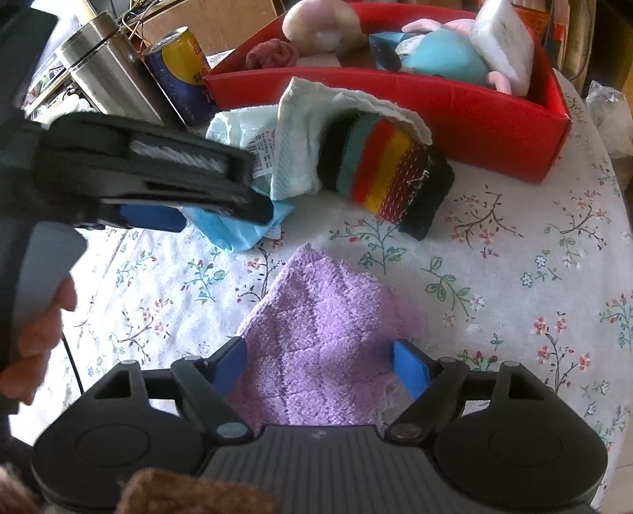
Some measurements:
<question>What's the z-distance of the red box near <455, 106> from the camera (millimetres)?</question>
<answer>approximately 147mm</answer>
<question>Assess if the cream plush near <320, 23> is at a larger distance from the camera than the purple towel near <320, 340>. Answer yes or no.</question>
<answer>yes</answer>
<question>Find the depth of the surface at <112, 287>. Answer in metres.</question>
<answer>approximately 0.225m</answer>
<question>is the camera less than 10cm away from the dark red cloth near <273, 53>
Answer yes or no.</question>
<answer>no</answer>
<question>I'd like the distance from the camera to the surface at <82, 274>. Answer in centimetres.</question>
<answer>approximately 24.5cm</answer>
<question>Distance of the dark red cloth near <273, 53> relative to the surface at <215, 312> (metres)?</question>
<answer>approximately 0.226m</answer>
